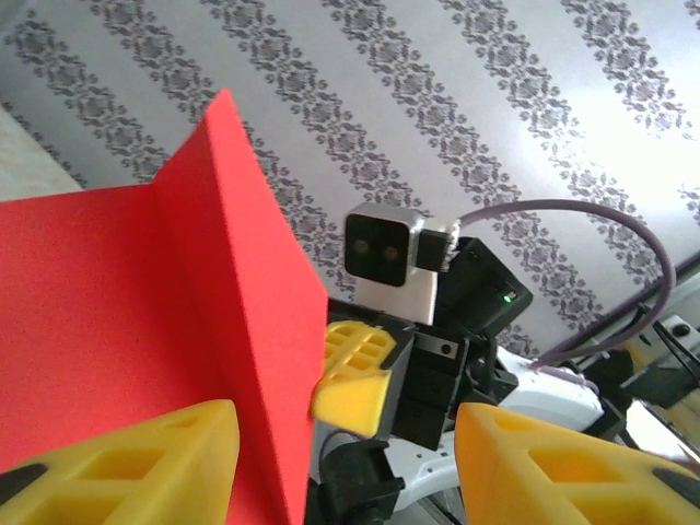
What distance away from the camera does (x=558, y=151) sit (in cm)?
69.2

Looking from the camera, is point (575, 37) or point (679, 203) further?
point (679, 203)

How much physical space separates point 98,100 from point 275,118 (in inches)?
11.05

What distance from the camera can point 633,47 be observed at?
65.3 cm

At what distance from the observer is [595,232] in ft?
2.403

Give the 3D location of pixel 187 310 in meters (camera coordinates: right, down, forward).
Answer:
(-0.063, 0.018, 0.174)

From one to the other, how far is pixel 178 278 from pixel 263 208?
51mm

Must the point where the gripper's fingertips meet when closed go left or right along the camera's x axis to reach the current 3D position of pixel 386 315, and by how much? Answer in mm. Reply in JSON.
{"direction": "right", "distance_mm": 25}

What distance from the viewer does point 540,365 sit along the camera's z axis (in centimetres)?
45.1

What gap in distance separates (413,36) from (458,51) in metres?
0.073

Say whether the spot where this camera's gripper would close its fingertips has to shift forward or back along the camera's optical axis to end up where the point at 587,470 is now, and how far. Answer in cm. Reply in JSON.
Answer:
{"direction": "back", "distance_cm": 2.4}

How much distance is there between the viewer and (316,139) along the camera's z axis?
688mm

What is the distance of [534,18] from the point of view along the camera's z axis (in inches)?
25.24

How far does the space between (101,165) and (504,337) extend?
758mm

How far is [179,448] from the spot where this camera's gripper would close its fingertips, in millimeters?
37

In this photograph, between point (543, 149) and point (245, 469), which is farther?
point (543, 149)

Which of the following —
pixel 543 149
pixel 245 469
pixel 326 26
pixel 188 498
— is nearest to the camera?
pixel 188 498

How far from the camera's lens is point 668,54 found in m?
0.655

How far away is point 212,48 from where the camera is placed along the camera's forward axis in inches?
25.71

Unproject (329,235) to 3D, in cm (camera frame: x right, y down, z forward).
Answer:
(-2.2, -5.1, 72.9)

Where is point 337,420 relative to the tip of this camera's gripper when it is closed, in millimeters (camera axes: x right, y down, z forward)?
(-3, 35, 100)

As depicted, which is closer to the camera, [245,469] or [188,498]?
[188,498]

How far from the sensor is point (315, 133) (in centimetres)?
68.5

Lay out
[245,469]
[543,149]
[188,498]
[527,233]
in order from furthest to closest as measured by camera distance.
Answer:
[527,233] → [543,149] → [245,469] → [188,498]

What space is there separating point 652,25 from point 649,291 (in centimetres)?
43.2

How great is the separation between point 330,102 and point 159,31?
0.280m

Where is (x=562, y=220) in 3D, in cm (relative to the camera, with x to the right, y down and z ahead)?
(37.4, -7.8, 72.8)
